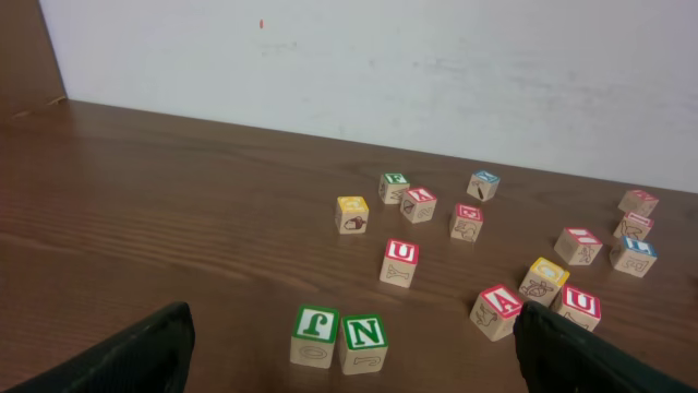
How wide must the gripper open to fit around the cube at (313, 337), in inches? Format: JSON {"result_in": 1.2}
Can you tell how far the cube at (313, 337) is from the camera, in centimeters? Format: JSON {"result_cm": 24.4}
